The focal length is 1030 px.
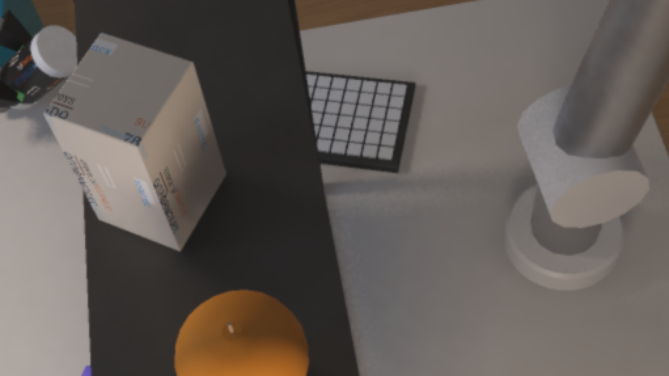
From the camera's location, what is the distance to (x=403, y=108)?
50.01 inches

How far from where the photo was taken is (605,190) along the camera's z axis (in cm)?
98.7

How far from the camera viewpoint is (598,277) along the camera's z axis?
112.5 centimetres

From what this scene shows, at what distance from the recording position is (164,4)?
86.5 centimetres

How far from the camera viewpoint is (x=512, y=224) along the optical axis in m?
1.147

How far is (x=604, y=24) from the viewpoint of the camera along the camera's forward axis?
874mm

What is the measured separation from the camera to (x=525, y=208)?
1.156m

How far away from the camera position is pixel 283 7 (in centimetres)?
85.2

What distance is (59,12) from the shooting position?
2.653 metres
